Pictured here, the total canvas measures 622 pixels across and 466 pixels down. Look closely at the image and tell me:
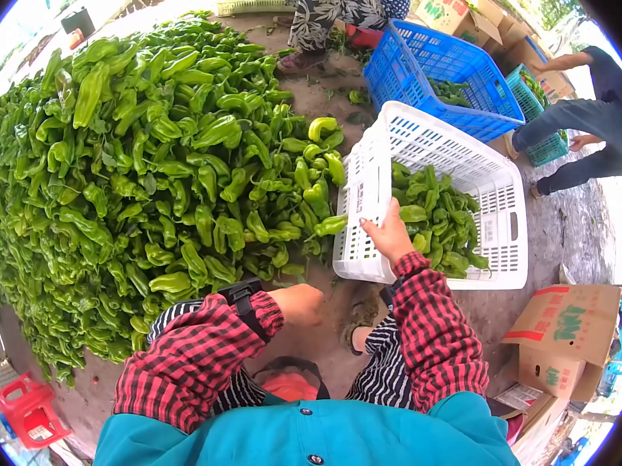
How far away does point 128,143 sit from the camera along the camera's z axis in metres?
0.461

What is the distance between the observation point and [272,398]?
1.145 feet

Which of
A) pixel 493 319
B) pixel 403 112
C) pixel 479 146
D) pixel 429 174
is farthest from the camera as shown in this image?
pixel 493 319

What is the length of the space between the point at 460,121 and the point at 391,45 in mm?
342

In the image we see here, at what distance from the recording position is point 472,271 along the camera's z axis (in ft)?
2.597

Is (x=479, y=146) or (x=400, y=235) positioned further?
(x=479, y=146)

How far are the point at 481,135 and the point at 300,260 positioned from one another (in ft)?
2.938

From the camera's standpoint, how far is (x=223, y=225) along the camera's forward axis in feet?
1.910

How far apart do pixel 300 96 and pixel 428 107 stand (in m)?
0.464

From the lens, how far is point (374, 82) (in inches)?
30.77

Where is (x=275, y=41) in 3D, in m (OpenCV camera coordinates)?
(-0.144, -0.859, 0.807)

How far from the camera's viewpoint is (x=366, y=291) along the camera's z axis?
0.725 meters

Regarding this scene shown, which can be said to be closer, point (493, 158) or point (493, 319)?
point (493, 158)

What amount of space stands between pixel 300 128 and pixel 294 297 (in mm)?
589

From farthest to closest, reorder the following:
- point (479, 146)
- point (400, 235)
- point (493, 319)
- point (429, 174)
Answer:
point (493, 319) → point (429, 174) → point (479, 146) → point (400, 235)

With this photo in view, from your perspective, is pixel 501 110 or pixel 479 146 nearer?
pixel 479 146

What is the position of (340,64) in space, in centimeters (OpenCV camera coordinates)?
(14.0, -73.7, 85.0)

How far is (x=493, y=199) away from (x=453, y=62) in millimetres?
669

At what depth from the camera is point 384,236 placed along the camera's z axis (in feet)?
1.223

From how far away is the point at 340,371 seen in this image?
2.340ft

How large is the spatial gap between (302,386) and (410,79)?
0.968 meters

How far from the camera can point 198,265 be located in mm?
563

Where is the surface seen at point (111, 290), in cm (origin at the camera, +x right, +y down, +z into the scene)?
(-61.6, 17.9, 53.5)
